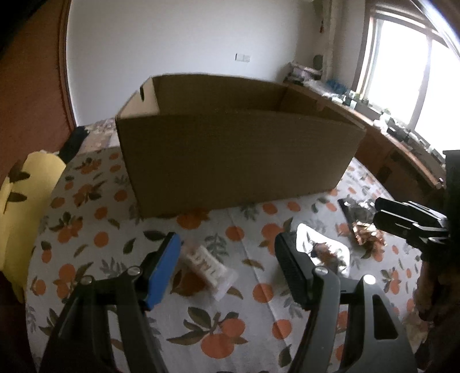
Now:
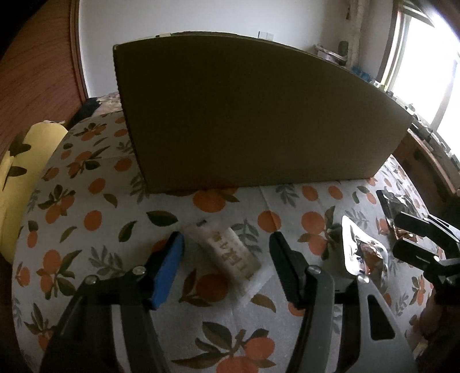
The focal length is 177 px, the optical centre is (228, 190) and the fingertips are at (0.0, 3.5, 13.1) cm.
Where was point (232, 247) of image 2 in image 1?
[204, 259]
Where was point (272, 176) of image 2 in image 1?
[238, 199]
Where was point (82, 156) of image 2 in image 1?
[85, 188]
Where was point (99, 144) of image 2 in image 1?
[98, 178]
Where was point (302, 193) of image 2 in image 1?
[263, 210]
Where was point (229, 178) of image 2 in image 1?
[206, 202]
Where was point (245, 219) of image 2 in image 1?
[216, 233]
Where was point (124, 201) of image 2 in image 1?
[125, 224]
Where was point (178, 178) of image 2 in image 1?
[165, 206]
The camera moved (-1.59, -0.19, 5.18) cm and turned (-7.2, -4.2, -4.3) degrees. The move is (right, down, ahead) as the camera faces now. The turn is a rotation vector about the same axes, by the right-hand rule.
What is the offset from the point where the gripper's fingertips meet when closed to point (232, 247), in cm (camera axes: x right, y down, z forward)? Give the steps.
Same point in image 1: (204, 259)
Lens distortion: too large to triangulate
Depth by eye ~ 12.7 cm
Right of the camera ~ 0.3 cm
Down from the camera ~ 4.3 cm
From the fingertips = (right, down, depth) - fingertips = (0.3, 4.3, 12.7) - (0.0, 3.5, 13.1) = (0.3, 0.8, -0.4) cm
Would the fingertips close on that exact spot? yes
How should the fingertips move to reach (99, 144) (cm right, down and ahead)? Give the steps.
Same point in image 1: (98, 178)
Lens distortion: too large to triangulate
Depth by eye ~ 18.6 cm
Right of the camera ~ -17.3 cm
Down from the camera ~ -6.3 cm
From the fingertips = (right, down, depth) - fingertips = (-17.3, -6.3, 18.6) - (0.0, 3.5, 13.1) = (-17.3, -9.8, 5.5) cm
Would the fingertips close on that exact spot? no
